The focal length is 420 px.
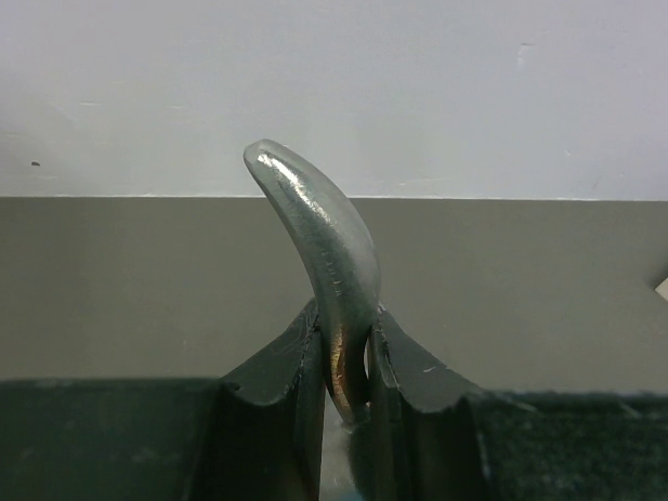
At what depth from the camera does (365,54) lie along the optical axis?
0.354m

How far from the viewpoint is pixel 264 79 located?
359 mm

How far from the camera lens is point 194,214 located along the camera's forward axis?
424mm

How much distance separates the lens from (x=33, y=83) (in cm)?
33.8

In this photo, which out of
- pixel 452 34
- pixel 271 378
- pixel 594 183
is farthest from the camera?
pixel 594 183

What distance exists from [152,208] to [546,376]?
0.395 meters

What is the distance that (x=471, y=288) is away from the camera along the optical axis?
1.316 feet

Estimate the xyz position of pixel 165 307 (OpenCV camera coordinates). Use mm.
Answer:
(-139, 47, 349)

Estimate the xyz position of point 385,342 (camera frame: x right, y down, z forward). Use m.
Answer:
(0.013, 0.022, 0.102)

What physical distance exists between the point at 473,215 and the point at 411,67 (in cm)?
18.4

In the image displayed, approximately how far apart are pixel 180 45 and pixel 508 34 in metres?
0.270

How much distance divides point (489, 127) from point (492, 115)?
0.044 feet

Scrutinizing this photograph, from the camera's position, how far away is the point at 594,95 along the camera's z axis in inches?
16.20

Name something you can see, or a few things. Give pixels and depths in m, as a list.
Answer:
- curved metal strip (323,242): 0.094 m

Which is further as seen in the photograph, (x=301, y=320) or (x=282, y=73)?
(x=282, y=73)

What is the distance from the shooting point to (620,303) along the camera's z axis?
0.410 meters

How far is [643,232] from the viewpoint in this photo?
49.2cm

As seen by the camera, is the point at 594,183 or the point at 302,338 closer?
the point at 302,338
